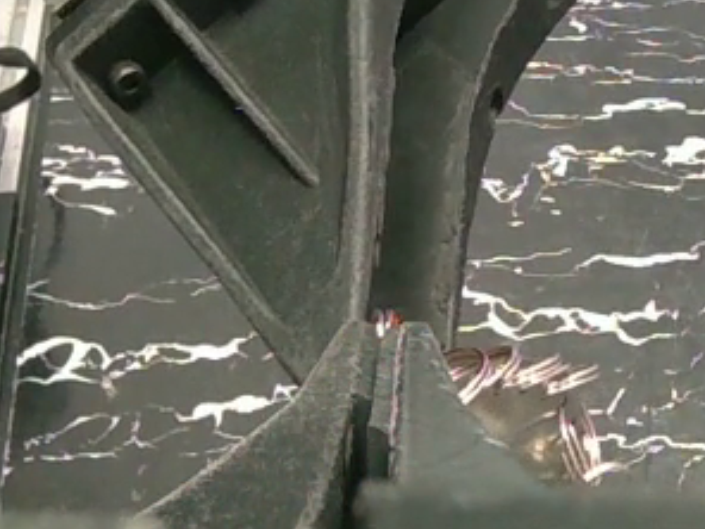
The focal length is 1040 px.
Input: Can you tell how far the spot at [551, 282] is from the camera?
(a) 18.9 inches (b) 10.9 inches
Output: a
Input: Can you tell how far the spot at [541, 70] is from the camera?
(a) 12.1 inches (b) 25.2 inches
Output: b
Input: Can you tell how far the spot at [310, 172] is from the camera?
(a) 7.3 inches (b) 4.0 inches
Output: a
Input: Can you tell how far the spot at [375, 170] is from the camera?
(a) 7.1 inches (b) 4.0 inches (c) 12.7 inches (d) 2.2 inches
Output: a
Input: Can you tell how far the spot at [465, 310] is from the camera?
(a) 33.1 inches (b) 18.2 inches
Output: b
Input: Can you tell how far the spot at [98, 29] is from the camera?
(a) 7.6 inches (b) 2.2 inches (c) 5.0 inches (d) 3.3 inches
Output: a
